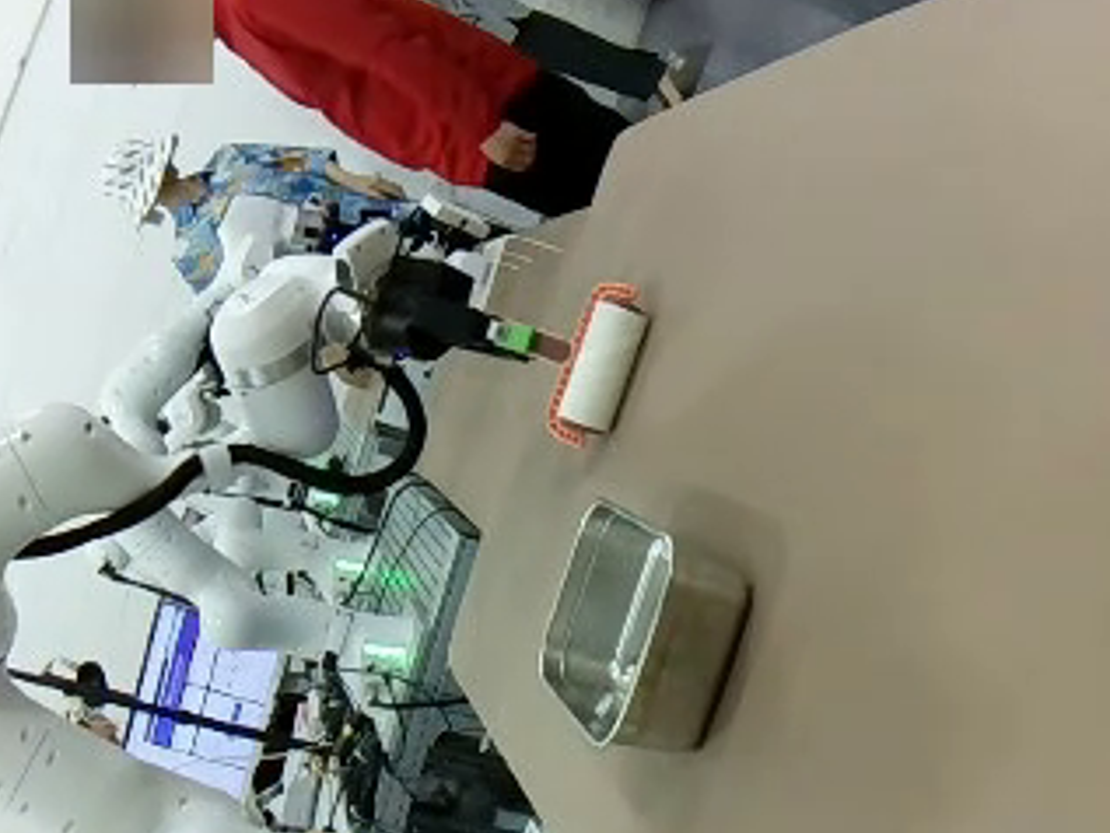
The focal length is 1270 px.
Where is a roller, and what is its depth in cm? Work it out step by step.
Pixel: (611, 327)
Edges: (570, 445), (629, 284)
Size in the image = √((629 − 570)² + (445 − 284)²) = 171 px
Actual size ≈ 14.3 cm
Distance from the camera = focal length × actual size ÷ size in the image = 1270 × 14.3 ÷ 171 = 106.2 cm
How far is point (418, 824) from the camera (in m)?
2.344
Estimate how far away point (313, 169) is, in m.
3.304
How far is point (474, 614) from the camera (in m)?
1.266
